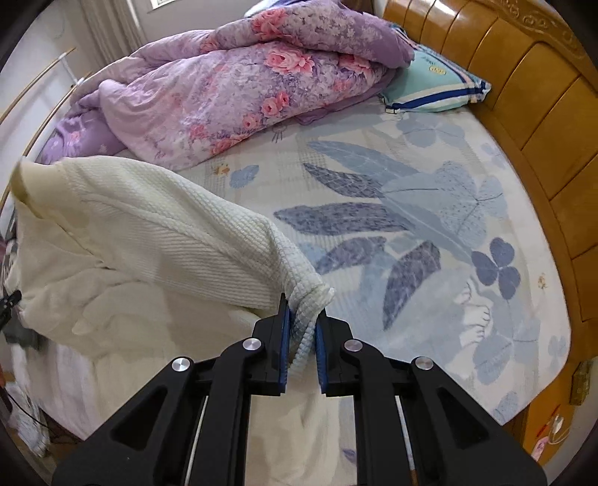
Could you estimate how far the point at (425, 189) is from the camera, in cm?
42.3 centimeters
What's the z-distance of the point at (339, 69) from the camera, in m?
0.420 meters
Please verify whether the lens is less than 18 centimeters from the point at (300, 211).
no
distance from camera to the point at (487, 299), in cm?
32.0 centimeters
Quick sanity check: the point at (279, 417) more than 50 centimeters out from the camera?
no
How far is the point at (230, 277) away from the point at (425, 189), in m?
0.439 meters
